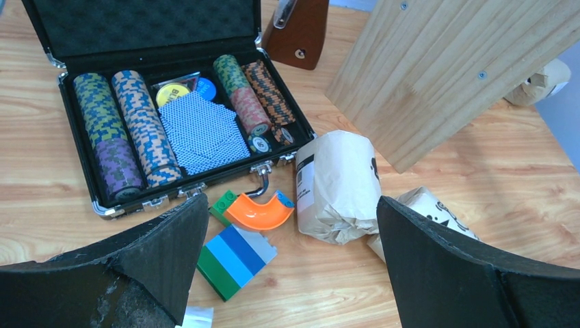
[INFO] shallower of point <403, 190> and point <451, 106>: point <451, 106>
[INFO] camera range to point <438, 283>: 8.9 centimetres
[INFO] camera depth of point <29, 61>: 40.8 centimetres
